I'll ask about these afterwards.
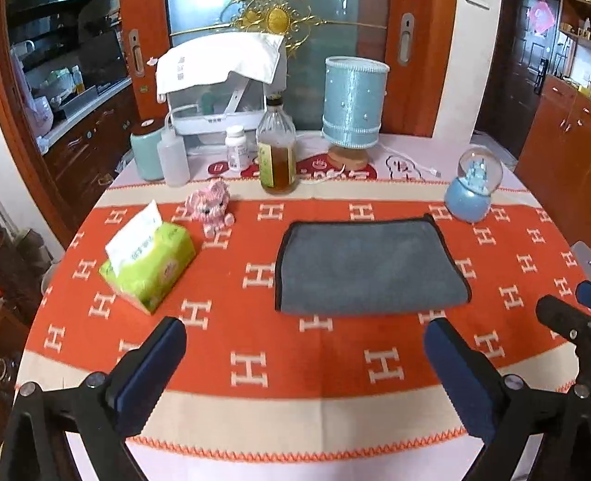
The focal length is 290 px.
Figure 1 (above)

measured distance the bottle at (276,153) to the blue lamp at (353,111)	7.4in
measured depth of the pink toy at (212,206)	18.3in
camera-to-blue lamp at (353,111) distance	21.0in
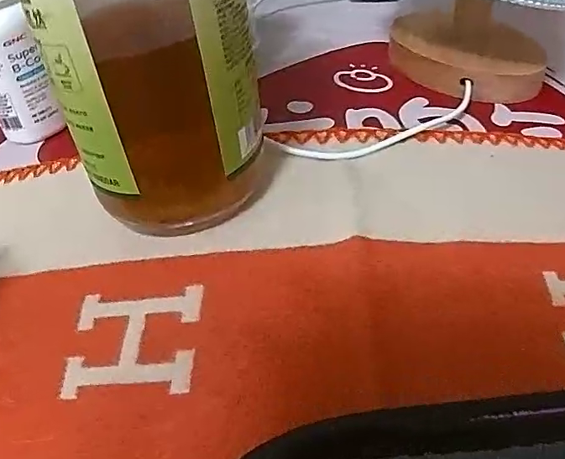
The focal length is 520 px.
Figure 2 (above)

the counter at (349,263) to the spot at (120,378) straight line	3.5in
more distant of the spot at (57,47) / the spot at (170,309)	The spot at (170,309)
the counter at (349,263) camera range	7.4in
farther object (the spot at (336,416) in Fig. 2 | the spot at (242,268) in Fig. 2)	The spot at (242,268) in Fig. 2
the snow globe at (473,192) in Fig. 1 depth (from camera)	18.6in
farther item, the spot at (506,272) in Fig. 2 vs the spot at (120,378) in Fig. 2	The spot at (506,272) in Fig. 2
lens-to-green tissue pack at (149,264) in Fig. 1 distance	14.4in
